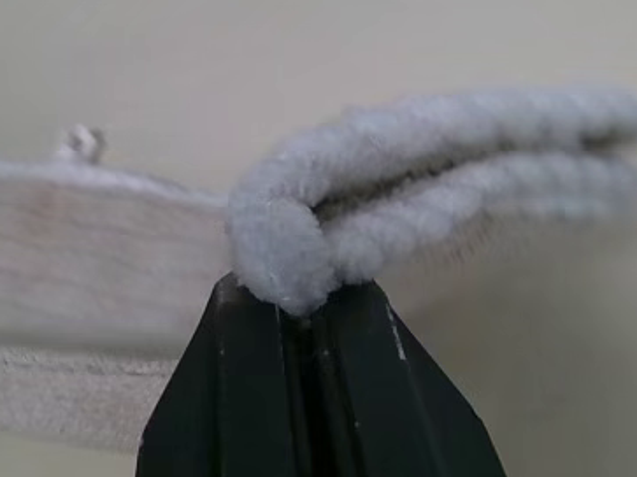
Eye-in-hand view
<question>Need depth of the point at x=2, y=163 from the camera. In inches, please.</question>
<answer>About 11.3 inches</answer>
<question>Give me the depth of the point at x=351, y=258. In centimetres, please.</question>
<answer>About 8.4 centimetres</answer>
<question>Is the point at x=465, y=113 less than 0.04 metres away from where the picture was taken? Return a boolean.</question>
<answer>False</answer>
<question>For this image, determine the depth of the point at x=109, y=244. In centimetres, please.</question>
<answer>About 23.3 centimetres</answer>
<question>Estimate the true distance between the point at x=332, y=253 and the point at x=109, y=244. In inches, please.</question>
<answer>About 6.6 inches</answer>
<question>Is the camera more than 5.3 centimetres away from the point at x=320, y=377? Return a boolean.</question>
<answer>True</answer>
